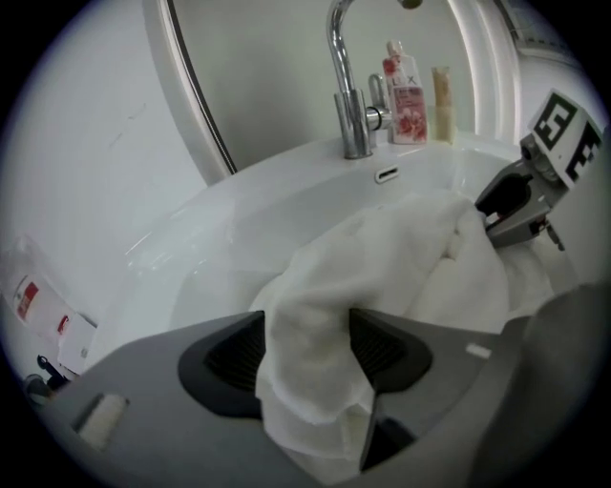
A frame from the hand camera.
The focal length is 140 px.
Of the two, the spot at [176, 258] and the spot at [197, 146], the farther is the spot at [197, 146].
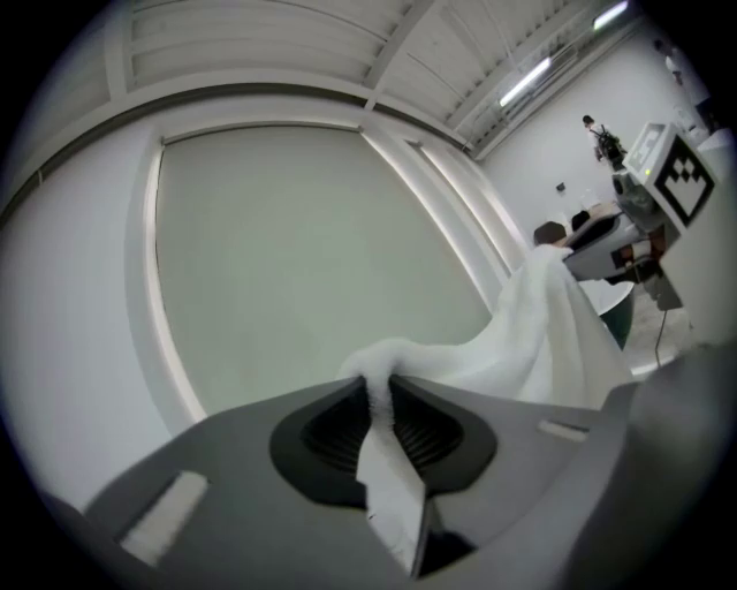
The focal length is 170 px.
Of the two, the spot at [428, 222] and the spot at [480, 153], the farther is the spot at [480, 153].
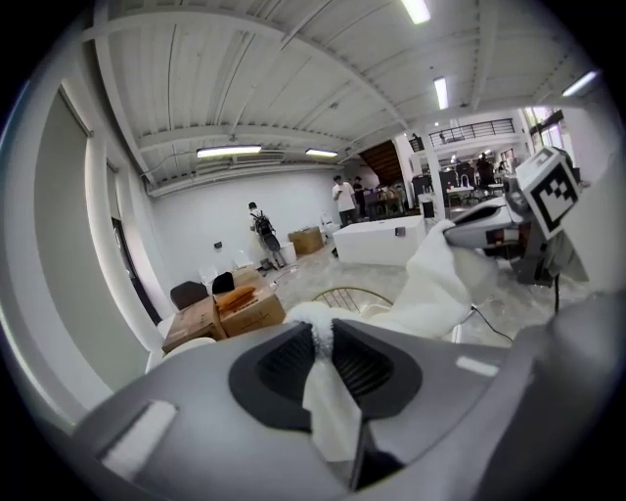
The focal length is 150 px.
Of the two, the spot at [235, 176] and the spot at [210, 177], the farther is the spot at [235, 176].
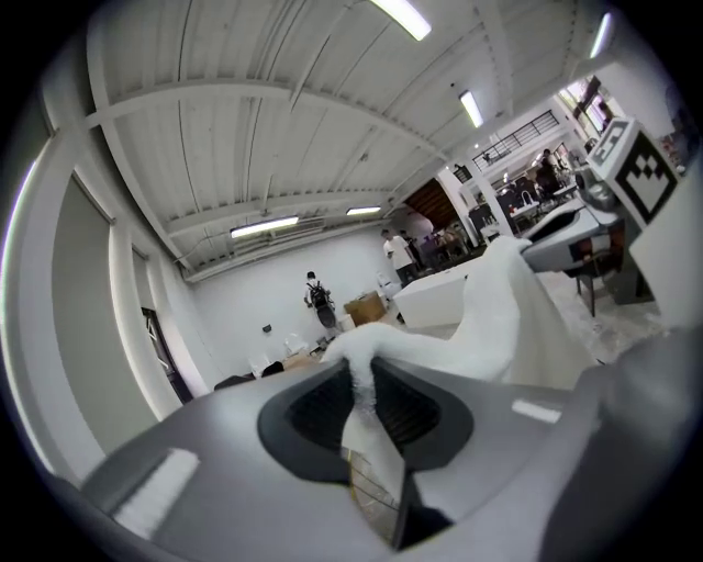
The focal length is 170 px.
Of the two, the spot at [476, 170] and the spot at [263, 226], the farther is the spot at [476, 170].
